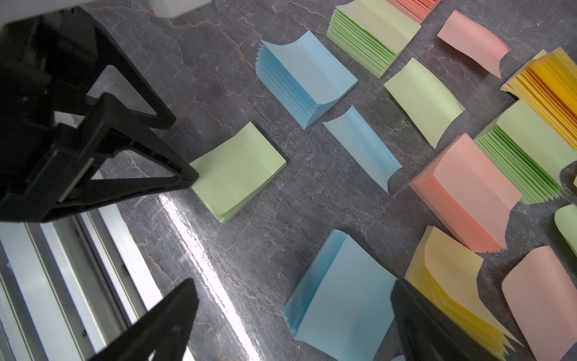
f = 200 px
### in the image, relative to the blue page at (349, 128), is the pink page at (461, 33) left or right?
Right

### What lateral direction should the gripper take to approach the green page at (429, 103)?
Right

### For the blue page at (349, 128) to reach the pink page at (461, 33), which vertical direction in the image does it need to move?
Up

